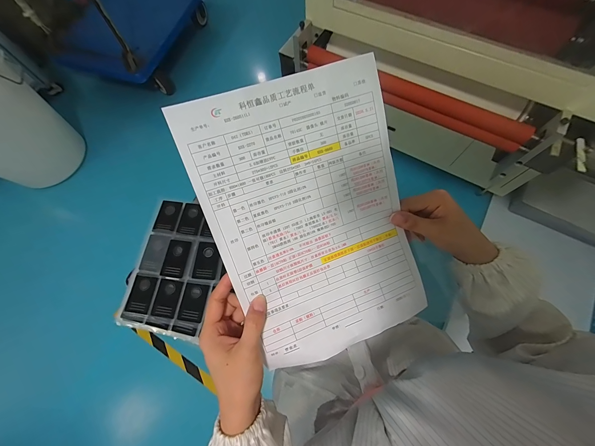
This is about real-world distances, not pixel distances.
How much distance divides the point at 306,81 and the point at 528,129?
389 mm

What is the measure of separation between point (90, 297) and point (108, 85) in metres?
1.419

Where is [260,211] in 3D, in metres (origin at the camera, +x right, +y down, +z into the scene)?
(-0.039, -0.012, 0.265)

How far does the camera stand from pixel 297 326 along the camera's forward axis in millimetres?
278

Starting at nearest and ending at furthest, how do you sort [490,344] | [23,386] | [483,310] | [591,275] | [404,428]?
1. [404,428]
2. [483,310]
3. [490,344]
4. [591,275]
5. [23,386]

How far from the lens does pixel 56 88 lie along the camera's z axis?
1512 mm

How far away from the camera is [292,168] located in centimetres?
26.6

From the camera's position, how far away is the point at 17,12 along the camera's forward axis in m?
1.255

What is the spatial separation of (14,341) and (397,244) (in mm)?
2082

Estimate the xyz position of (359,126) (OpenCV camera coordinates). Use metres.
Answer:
(0.066, -0.101, 0.268)

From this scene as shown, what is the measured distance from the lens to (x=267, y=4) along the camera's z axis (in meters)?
1.664

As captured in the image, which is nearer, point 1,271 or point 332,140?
point 332,140

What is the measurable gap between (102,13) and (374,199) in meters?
1.479

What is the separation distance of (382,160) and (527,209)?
1165 mm

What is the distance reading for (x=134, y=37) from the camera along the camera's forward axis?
125.9 centimetres

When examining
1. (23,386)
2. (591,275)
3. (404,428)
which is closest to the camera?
(404,428)

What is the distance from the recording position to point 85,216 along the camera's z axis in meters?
1.780

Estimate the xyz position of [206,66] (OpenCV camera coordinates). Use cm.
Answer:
(-64.6, -111.3, 180.8)

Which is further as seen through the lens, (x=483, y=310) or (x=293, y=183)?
(x=483, y=310)

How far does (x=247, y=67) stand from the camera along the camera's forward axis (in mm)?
1926

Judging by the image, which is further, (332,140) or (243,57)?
(243,57)

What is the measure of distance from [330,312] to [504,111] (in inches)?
18.93

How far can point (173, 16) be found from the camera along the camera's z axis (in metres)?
1.407
